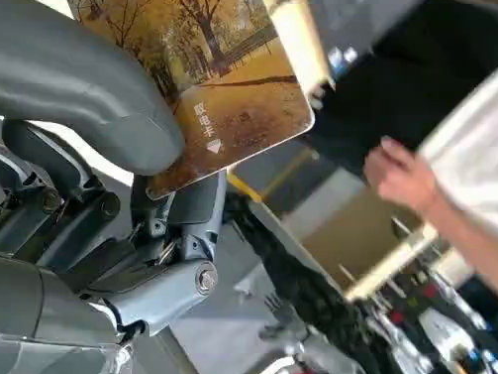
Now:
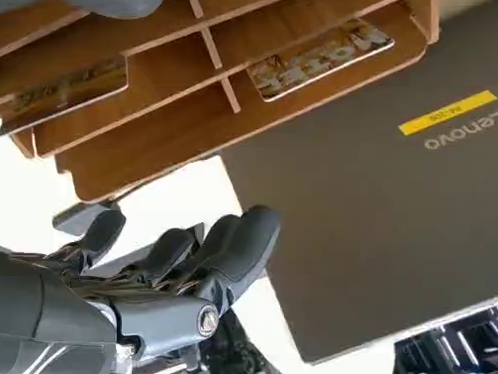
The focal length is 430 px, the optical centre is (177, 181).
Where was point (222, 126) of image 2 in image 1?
out of view
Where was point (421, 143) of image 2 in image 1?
out of view
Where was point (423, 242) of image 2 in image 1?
out of view
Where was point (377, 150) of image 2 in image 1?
out of view
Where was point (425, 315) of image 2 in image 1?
out of view
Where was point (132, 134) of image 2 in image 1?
out of view
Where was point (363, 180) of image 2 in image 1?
out of view
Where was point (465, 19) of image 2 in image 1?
out of view
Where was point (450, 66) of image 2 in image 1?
out of view
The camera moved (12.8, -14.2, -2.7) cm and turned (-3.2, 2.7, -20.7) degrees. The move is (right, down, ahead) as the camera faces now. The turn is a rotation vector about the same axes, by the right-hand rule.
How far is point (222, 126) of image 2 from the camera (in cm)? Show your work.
Match in image 1: out of view, so can't triangulate
Estimated depth: about 21.8 cm
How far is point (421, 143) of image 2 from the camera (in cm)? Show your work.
Match in image 1: out of view, so can't triangulate
Estimated depth: about 32.9 cm
